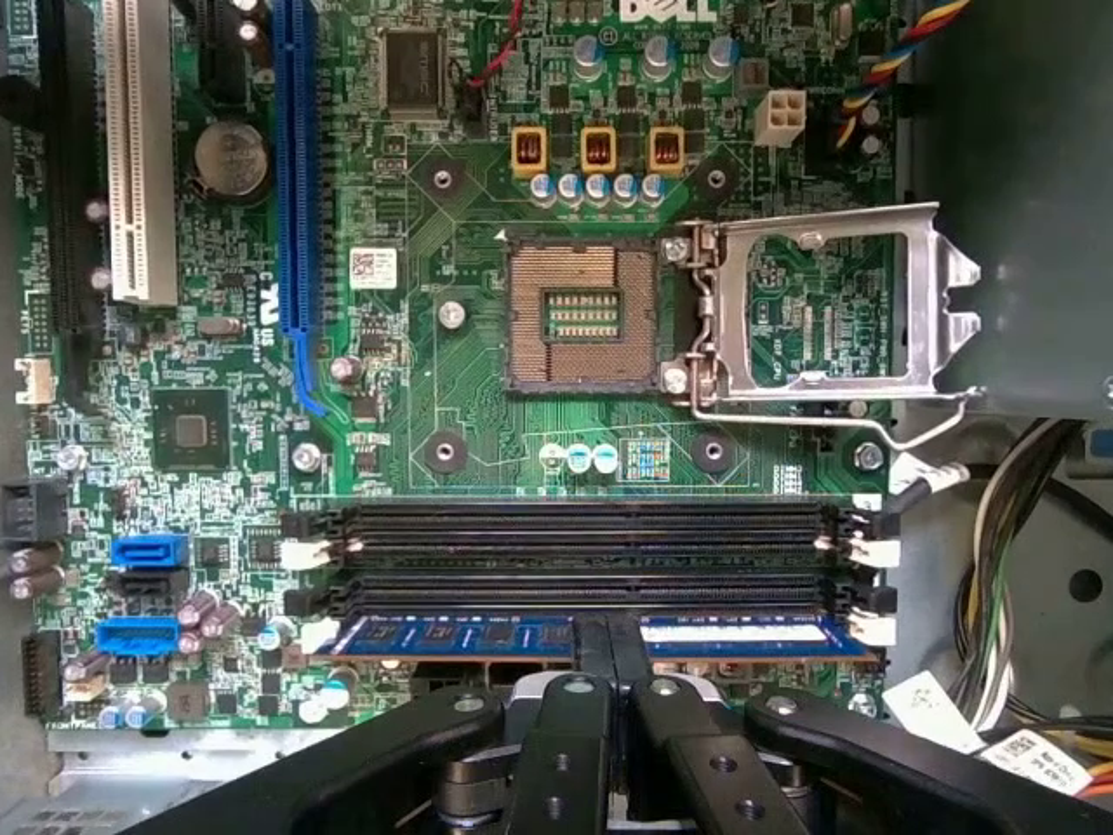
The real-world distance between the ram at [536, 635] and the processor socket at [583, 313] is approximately 8.8 centimetres.
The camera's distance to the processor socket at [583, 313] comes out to 19.0 centimetres.
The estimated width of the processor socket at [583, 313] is 4.0 centimetres.
